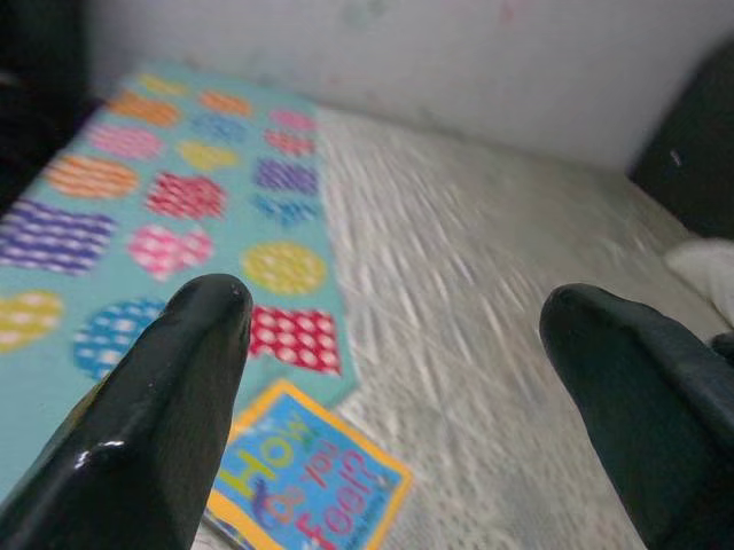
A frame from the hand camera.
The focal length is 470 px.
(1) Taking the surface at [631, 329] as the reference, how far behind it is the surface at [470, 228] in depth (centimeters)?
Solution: About 95 cm
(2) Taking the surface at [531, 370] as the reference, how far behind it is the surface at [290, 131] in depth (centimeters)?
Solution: About 49 cm
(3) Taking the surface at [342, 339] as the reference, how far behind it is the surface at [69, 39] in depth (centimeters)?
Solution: About 37 cm
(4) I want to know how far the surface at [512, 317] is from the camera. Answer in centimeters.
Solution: About 79 cm
